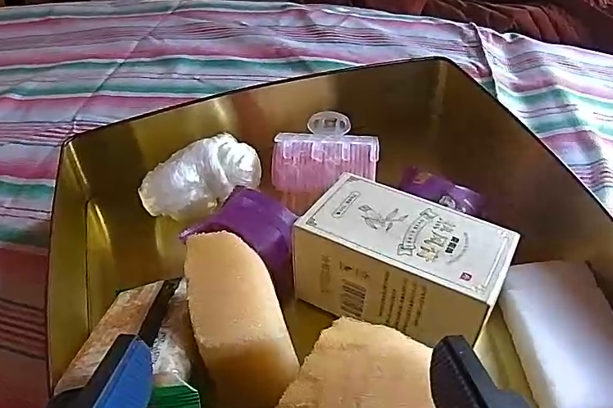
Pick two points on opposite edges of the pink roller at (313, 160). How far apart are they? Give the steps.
Real span ≈ 6.6 cm
Endpoints: (270, 180), (367, 136)
Span in pixels = √((367 - 270)² + (180 - 136)²) = 107 px
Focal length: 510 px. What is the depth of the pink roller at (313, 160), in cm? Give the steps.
Distance from the camera = focal length · real span / span in pixels = 510 · 6.6 / 107 = 31.5 cm
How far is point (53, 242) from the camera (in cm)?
23.4
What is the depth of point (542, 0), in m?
0.57
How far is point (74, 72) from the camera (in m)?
0.47
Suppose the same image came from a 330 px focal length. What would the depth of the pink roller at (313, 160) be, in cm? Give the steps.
Distance from the camera = focal length · real span / span in pixels = 330 · 6.6 / 107 = 20.4 cm
